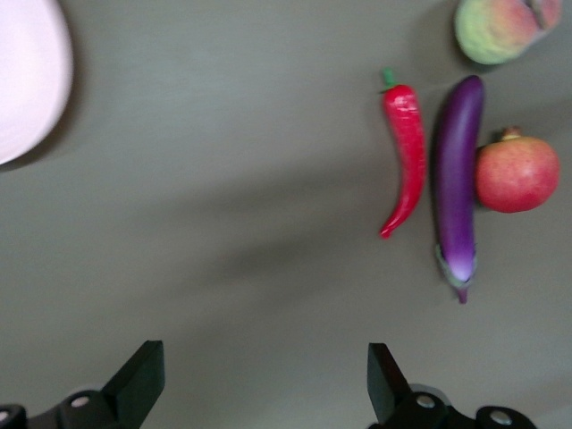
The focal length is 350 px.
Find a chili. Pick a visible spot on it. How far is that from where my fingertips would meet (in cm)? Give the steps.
Where the fingertips would meet: at (267, 349), depth ≈ 16.4 cm
Chili: at (406, 161), depth ≈ 36.4 cm
Forward = object depth - fingertip depth = 36.4 - 16.4 = 20.0 cm
Right of the fingertips ≈ 13.4 cm
Down from the fingertips ≈ -12.2 cm
Total distance = √(forward² + right² + down²) = √(20.0² + 13.4² + (-12.2)²) = 27.0 cm
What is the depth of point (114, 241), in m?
0.34
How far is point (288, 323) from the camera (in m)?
0.39
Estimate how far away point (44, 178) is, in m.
0.32
